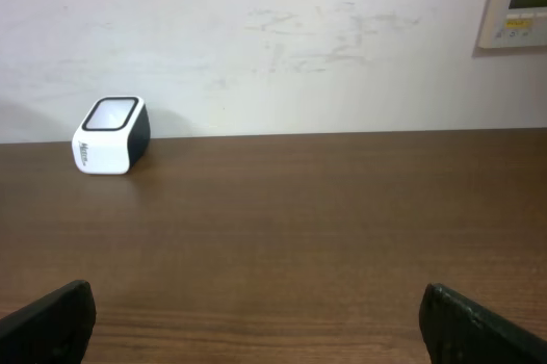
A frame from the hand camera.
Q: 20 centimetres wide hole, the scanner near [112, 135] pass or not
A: Yes
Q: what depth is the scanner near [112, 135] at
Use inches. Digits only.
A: 19.8
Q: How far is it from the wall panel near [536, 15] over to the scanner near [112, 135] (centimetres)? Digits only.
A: 68.4
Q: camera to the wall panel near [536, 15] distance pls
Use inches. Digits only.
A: 20.8
